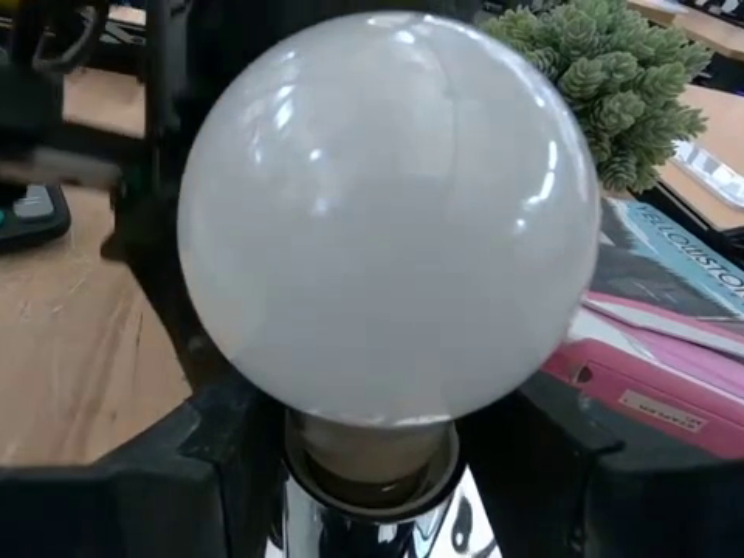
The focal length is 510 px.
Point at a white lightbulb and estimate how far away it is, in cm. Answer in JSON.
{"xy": [389, 200], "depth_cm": 5.5}
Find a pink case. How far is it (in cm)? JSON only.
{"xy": [651, 361], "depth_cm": 23.1}
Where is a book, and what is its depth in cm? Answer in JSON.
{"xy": [659, 268], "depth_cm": 35.0}
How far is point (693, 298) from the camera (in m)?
0.328
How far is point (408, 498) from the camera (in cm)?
8.9
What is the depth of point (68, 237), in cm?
25.6
